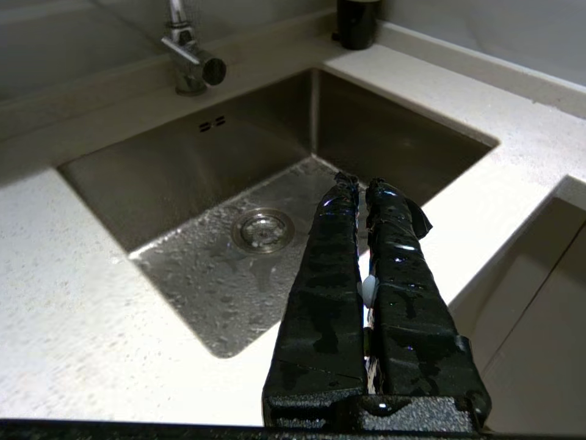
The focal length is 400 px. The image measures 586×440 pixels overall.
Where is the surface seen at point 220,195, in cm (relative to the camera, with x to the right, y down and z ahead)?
(-13.6, -4.6, 78.4)

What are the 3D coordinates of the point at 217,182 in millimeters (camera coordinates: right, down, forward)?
(-139, -69, 765)

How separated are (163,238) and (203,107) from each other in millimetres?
241

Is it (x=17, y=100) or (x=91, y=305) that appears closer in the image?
(x=91, y=305)

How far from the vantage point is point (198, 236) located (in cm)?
74.0

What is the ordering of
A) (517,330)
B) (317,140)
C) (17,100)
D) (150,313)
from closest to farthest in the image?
(150,313) → (17,100) → (517,330) → (317,140)

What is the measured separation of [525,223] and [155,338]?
1.380 ft

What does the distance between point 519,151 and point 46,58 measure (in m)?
0.674

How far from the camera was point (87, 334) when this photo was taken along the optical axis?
14.20 inches

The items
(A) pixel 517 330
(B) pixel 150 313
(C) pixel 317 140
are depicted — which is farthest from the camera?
(C) pixel 317 140

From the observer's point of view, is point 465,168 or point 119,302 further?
point 465,168

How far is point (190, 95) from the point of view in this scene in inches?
27.08

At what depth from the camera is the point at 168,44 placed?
24.49 inches

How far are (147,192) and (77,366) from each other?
389mm

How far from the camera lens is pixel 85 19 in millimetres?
596

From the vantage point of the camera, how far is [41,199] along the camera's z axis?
0.502m

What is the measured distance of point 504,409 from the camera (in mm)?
874

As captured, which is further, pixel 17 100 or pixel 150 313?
pixel 17 100

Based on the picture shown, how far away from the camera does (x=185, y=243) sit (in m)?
0.730

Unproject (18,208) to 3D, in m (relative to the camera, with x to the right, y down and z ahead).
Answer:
(-0.317, -0.014, 0.490)

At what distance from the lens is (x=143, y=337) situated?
0.354 m

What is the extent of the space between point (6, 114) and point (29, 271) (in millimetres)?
286

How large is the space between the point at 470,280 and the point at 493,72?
18.40 inches
